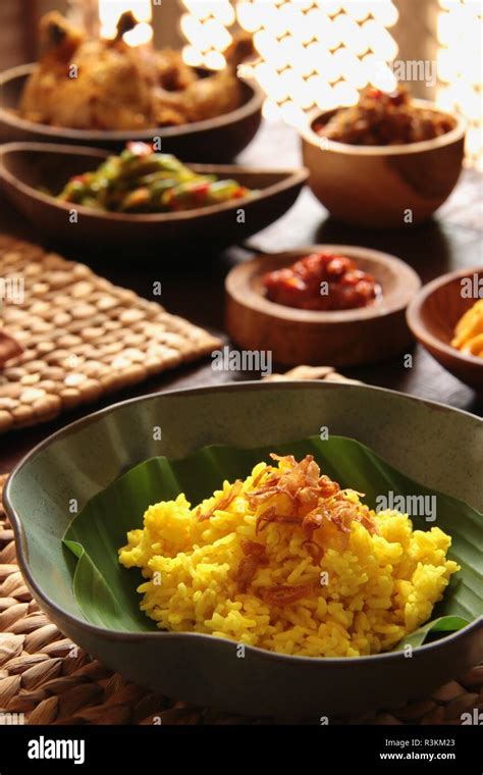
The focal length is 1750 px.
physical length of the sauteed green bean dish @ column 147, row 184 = 11.4cm.
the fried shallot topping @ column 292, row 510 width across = 4.6cm.
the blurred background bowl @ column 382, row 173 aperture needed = 9.3cm.
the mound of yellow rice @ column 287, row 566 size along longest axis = 14.0cm.
